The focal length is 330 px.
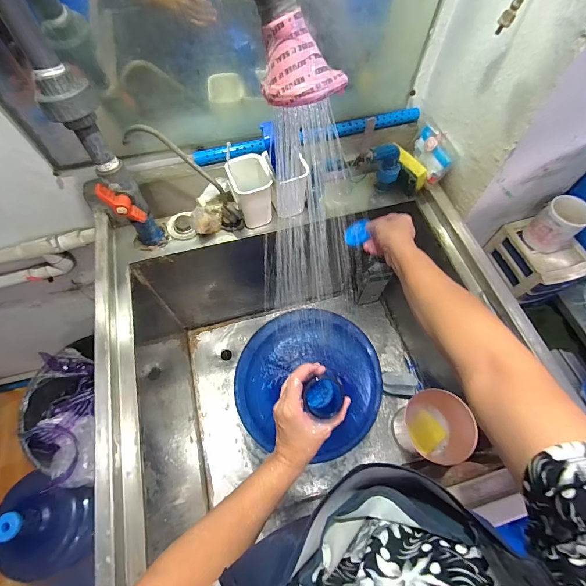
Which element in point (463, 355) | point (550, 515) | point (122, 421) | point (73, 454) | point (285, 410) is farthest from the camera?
point (73, 454)

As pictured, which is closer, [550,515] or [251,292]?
[550,515]

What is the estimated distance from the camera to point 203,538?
1.142 feet

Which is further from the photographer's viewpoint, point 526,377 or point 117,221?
point 117,221

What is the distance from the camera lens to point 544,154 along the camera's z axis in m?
0.584

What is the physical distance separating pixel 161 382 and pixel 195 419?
0.525ft

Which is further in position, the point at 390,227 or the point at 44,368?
the point at 44,368

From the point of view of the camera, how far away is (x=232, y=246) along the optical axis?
96.9cm

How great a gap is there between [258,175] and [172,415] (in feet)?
2.241

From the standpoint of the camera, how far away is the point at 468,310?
39.3cm

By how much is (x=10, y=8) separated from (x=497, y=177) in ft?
2.426

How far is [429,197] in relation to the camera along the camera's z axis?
711mm

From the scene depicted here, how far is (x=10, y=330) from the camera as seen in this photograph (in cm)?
135.6

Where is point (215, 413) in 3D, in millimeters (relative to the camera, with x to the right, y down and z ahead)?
(-214, 332, 904)

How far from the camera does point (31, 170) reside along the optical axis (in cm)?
62.9

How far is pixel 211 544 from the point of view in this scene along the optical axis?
1.131ft

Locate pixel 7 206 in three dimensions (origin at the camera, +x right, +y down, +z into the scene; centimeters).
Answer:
(-59.4, -18.1, 68.2)

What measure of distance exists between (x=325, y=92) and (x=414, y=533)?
36.8 cm

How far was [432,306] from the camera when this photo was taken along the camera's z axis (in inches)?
16.73

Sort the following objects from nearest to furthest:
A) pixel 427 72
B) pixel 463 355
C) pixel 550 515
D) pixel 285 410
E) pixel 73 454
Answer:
1. pixel 550 515
2. pixel 463 355
3. pixel 285 410
4. pixel 427 72
5. pixel 73 454

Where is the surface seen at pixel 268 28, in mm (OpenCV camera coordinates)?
(-17, -189, 234)

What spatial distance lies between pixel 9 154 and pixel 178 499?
0.815m

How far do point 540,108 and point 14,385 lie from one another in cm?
199.0
